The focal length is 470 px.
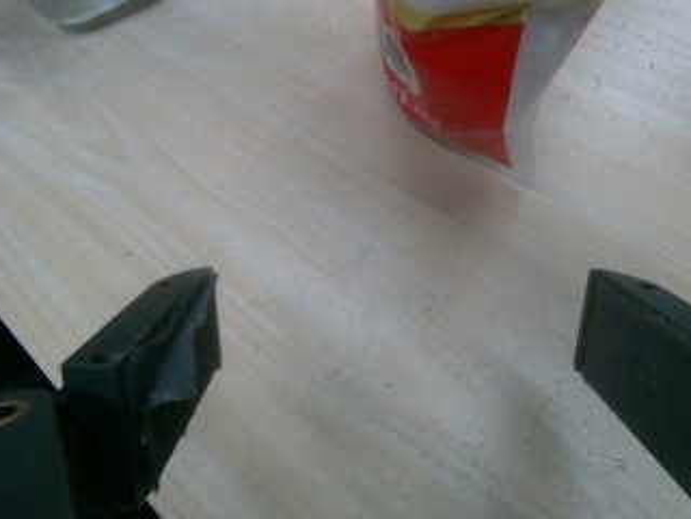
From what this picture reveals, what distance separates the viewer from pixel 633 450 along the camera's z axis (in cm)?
11.0

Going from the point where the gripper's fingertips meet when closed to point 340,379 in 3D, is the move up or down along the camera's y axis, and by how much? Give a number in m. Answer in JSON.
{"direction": "down", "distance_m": 0.026}

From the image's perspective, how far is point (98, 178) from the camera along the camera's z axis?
0.173m

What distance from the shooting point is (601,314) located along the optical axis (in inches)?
3.45

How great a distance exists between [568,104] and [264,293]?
128mm

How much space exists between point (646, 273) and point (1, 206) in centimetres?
21.5

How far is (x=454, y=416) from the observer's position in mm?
118

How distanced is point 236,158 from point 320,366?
0.277 feet

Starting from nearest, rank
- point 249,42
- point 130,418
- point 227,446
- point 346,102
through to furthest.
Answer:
point 130,418 → point 227,446 → point 346,102 → point 249,42

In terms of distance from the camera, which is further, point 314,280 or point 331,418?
point 314,280

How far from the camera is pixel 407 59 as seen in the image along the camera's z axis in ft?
0.422

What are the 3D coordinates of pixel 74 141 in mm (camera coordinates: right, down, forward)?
(-106, -46, 184)

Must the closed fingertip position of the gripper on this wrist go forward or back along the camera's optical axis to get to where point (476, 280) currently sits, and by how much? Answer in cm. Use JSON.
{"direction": "forward", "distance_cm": 2.5}

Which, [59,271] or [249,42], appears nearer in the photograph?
[59,271]

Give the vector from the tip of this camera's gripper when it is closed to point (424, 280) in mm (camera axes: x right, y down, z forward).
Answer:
(13, 0, 26)

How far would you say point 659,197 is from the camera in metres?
0.145

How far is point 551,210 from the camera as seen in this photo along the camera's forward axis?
14.6cm

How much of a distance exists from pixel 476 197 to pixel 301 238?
58mm

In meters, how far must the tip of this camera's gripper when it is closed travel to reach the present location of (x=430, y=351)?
0.027

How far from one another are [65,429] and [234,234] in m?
0.098

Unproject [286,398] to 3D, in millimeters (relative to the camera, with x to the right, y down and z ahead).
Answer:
(-16, 37, 124)

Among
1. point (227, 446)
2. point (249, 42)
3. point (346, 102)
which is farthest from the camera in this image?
point (249, 42)

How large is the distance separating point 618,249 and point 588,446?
0.059 m

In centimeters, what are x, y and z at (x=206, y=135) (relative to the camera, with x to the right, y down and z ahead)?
(-5.3, -4.7, 17.8)

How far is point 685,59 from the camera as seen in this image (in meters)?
0.175

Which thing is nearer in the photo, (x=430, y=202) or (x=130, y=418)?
(x=130, y=418)

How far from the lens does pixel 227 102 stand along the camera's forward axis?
0.612 ft
